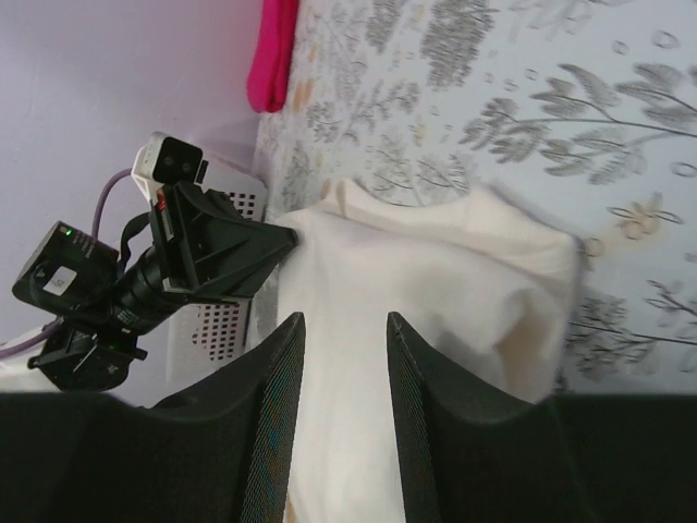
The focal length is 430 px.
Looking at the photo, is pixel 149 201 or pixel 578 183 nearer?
pixel 578 183

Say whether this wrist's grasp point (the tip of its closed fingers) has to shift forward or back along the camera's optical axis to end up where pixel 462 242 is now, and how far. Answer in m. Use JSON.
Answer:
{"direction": "forward", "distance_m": 0.025}

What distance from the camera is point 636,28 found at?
120mm

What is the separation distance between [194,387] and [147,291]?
1.006 feet

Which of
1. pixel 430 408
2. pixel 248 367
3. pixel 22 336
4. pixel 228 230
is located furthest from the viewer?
pixel 22 336

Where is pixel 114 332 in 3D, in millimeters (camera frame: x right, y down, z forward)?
(-214, 61, 388)

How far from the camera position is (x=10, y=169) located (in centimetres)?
64.9

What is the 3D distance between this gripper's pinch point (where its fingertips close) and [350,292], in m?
0.075

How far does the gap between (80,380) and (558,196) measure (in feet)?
1.384

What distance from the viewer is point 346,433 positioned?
21.0 cm

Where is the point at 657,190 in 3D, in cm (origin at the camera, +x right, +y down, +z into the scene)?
(8.1, -2.0, 11.2)

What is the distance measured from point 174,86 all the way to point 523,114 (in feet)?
2.218

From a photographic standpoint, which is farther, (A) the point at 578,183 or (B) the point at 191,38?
(B) the point at 191,38

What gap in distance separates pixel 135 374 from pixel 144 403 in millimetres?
67

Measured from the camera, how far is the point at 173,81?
68.5 cm

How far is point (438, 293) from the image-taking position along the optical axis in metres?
0.162

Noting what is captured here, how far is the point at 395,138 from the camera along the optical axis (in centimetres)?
25.0

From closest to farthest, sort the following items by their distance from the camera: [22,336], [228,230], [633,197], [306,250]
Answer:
[633,197], [306,250], [228,230], [22,336]

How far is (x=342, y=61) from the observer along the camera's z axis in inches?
13.76

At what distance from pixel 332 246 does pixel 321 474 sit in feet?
0.408

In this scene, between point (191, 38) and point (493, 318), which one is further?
point (191, 38)

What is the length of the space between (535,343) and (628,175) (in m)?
0.056

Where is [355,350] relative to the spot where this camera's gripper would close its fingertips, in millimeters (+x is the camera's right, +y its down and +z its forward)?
(5, 23, 64)

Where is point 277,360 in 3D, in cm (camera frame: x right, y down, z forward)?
(-1.7, 2.2, 9.9)

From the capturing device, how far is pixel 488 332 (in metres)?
0.139

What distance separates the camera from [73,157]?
0.672 m

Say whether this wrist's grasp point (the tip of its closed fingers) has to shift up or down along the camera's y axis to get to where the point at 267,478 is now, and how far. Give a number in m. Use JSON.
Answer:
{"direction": "down", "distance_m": 0.022}
